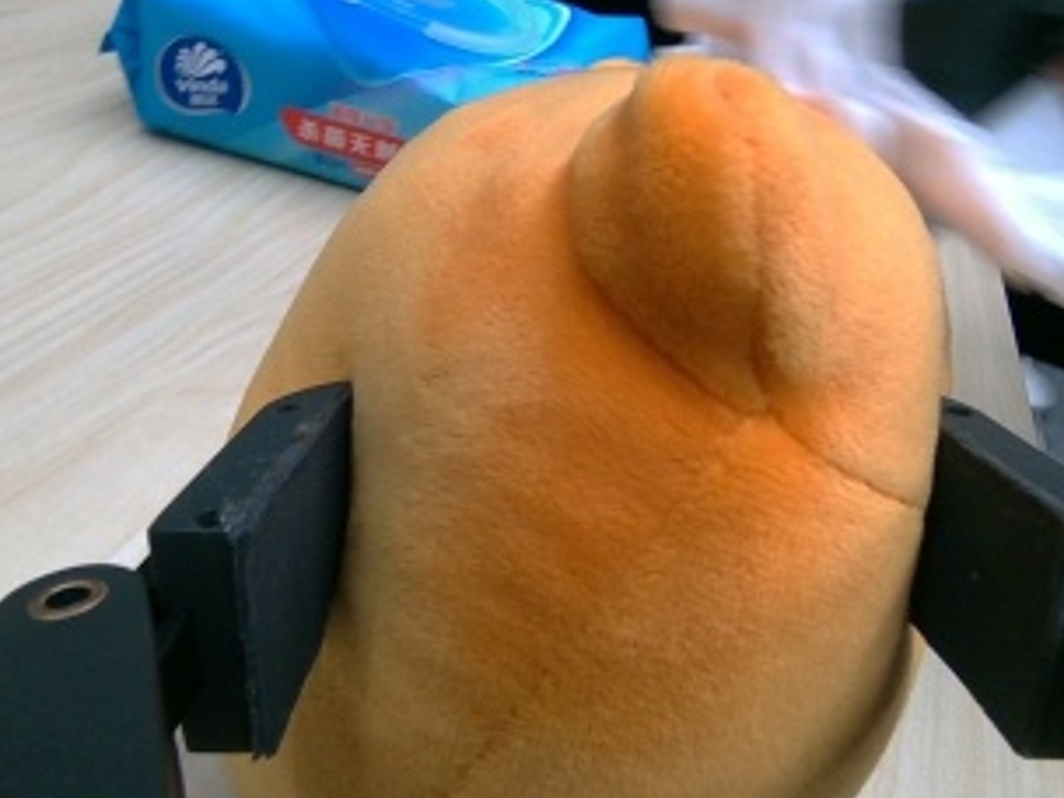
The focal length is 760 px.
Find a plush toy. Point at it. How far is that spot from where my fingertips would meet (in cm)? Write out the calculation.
Where the fingertips would meet: at (607, 432), depth ≈ 11.4 cm
Plush toy: at (621, 302), depth ≈ 7.2 cm
Forward = object depth - fingertip depth = 7.2 - 11.4 = -4.2 cm
Right of the fingertips ≈ -0.2 cm
Down from the fingertips ≈ -1.5 cm
Straight-line distance = √(forward² + right² + down²) = √((-4.2)² + (-0.2)² + (-1.5)²) = 4.5 cm
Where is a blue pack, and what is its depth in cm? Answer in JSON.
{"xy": [299, 61], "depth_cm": 26.8}
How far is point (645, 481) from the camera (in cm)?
6.9
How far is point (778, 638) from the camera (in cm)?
6.8
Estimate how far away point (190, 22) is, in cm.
26.7
